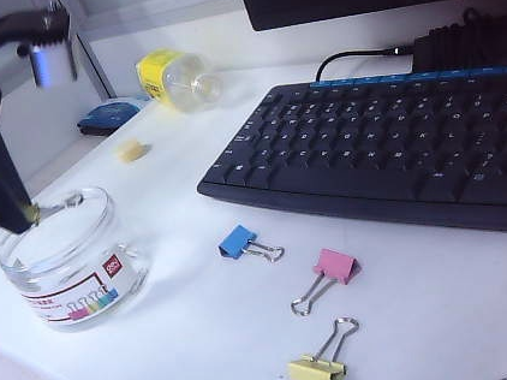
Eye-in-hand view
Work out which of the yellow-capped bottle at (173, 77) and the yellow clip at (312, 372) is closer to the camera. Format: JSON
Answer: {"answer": "yellow clip"}
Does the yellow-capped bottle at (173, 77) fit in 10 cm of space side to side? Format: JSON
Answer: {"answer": true}
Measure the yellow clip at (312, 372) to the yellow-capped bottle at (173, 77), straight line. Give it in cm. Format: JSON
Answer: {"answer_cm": 45.2}
